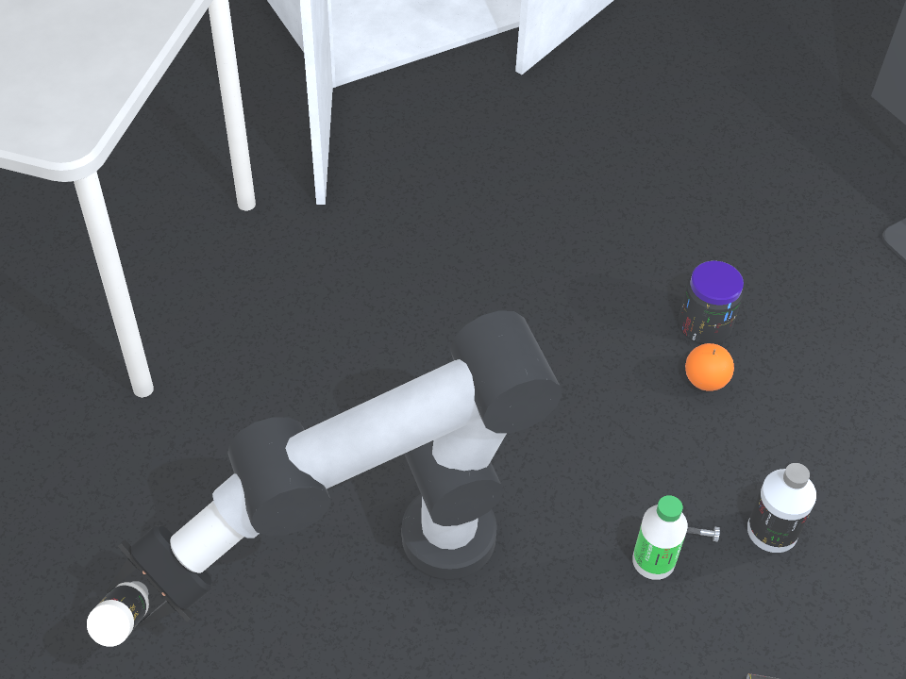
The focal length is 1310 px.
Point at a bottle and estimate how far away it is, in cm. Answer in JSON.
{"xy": [660, 538], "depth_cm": 160.8}
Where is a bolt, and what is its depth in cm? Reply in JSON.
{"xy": [706, 532], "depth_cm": 171.4}
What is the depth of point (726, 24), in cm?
238.1
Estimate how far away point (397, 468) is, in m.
1.778
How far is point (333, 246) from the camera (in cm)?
202.4
